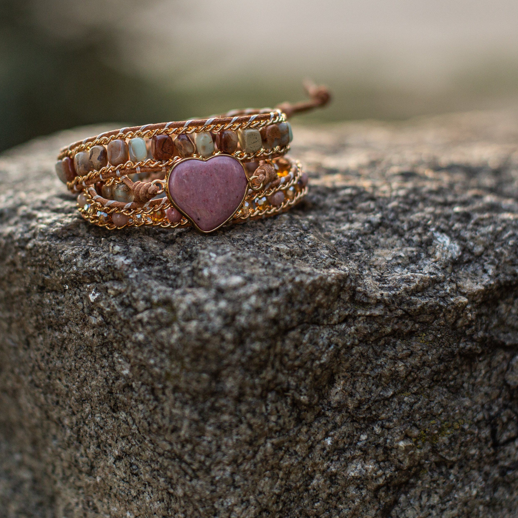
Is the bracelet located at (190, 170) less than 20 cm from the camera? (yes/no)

no

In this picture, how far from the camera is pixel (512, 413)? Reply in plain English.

Measured from the camera, pixel (512, 413) is 28.4 cm away.

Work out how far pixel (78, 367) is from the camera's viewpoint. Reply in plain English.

In camera coordinates, pixel (78, 367) has a depth of 27.3 cm.

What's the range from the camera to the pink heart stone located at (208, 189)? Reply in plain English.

The pink heart stone located at (208, 189) sits 28.5 cm from the camera.

